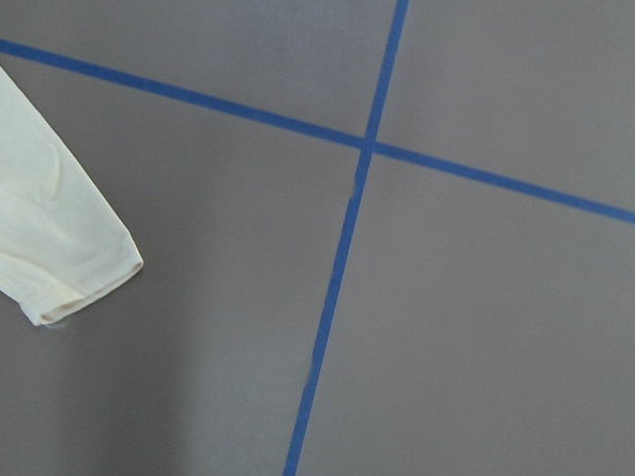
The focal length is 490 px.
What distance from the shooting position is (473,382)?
0.42 m

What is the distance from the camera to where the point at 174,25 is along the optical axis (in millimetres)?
392

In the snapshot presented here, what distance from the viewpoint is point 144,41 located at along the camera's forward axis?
39.0cm

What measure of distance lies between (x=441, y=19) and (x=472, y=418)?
0.34 m

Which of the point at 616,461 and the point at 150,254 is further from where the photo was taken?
the point at 616,461

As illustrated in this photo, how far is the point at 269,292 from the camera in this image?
401 millimetres

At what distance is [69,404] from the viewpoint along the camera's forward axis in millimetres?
382

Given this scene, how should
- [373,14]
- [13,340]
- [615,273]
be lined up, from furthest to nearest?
[615,273]
[373,14]
[13,340]

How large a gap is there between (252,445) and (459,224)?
0.820 feet

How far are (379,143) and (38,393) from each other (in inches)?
13.13

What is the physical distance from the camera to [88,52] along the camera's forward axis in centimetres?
38.4

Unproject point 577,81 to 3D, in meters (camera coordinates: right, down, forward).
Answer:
(0.230, -0.138, 0.436)

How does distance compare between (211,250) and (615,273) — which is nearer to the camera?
(211,250)

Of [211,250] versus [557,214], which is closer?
[211,250]

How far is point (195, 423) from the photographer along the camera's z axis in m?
0.39

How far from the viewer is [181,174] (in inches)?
15.48

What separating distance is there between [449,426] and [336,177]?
9.06 inches

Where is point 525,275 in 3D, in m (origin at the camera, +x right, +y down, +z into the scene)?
(0.179, 0.032, 0.429)

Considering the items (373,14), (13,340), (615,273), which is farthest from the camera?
(615,273)

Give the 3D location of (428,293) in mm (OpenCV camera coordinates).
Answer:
(94, 47, 418)

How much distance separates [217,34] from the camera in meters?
0.40

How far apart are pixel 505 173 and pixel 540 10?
0.15 m

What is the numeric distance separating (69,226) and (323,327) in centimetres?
21.5
